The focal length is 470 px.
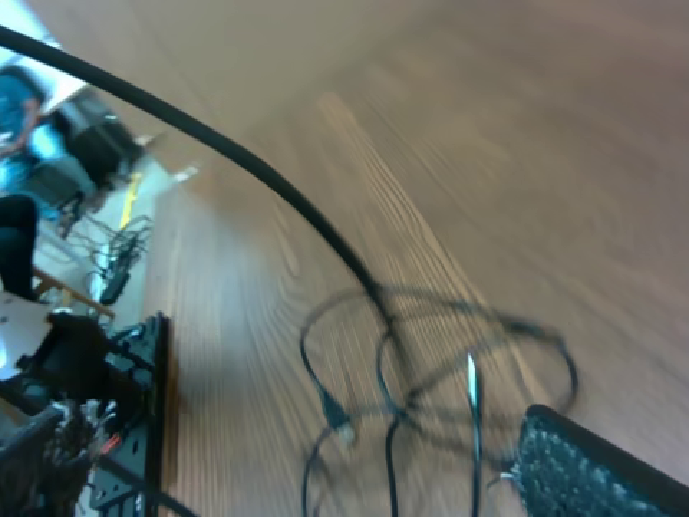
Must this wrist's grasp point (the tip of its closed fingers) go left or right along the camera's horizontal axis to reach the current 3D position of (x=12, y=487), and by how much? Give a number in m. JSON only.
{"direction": "left", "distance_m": 0.042}

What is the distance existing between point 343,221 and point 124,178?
3554 mm

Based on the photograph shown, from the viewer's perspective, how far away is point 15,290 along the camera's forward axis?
5.773ft

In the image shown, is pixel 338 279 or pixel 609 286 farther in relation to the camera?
pixel 338 279

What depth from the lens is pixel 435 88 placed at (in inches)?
28.49

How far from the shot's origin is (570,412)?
34.4 cm

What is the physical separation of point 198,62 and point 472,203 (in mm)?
589

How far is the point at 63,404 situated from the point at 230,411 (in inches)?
6.28

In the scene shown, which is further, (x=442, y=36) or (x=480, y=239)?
(x=442, y=36)

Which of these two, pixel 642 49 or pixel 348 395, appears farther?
pixel 642 49

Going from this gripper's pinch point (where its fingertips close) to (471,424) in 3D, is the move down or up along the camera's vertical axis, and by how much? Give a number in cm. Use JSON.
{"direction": "down", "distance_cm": 9.4}

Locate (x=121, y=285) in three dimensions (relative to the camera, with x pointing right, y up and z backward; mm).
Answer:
(-1278, -152, -2578)

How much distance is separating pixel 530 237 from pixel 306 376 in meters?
0.258

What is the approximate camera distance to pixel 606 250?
1.364 feet

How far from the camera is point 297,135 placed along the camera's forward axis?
0.833 meters

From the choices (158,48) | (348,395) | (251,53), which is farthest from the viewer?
(251,53)

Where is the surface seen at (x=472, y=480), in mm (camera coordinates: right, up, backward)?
(92, -160, -341)

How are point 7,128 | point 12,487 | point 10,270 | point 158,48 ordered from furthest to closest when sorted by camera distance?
1. point 7,128
2. point 10,270
3. point 158,48
4. point 12,487

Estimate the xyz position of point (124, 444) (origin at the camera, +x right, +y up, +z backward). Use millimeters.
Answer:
(-236, -199, -481)

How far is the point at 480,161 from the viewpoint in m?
0.564

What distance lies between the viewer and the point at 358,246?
56.3cm

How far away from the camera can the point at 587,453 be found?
74 millimetres

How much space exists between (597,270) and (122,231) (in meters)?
3.092

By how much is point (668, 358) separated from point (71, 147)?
4000 millimetres

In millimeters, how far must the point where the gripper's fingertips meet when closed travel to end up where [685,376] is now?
335

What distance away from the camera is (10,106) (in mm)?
3062

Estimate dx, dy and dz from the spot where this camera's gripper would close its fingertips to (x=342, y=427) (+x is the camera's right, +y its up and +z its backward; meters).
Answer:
(0.005, -0.115, -0.319)
